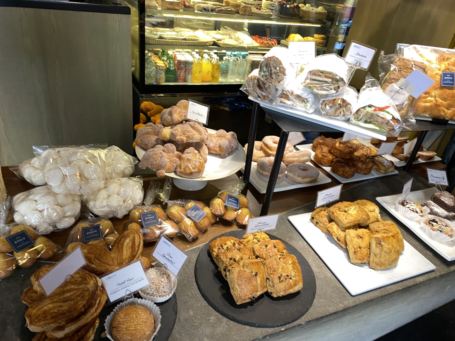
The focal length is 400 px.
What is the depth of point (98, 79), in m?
1.553
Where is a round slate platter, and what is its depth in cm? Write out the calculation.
Location: (263, 303)
Opposite edges: (196, 280), (310, 305)
Size in the image = sqrt((310 - 196)^2 + (305 - 280)^2) = 117 px
Physical size: about 26.1 cm
Depth = focal length * physical size / size in the image = 400 * 26.1 / 117 = 89.2 cm
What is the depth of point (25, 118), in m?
1.509
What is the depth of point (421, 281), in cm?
101.0
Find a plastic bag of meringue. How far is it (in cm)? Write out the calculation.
Location: (46, 209)
Opposite edges: (12, 207), (79, 211)
Size in the image = sqrt((79 - 12)^2 + (211 - 207)^2) = 67 px
Physical size: about 16.0 cm
Depth = focal length * physical size / size in the image = 400 * 16.0 / 67 = 95.5 cm
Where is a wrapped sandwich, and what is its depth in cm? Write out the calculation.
Location: (375, 109)
Opposite edges: (361, 87), (393, 133)
Size in the image = sqrt((393 - 361)^2 + (133 - 87)^2) = 56 px
Physical size: about 14.0 cm
Depth = focal length * physical size / size in the image = 400 * 14.0 / 56 = 100.0 cm
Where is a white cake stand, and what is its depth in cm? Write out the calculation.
Location: (210, 170)
Opposite edges: (139, 159), (244, 163)
Size in the image = sqrt((244 - 139)^2 + (163 - 159)^2) = 105 px
Physical size: about 30.7 cm
Depth = focal length * physical size / size in the image = 400 * 30.7 / 105 = 117.0 cm
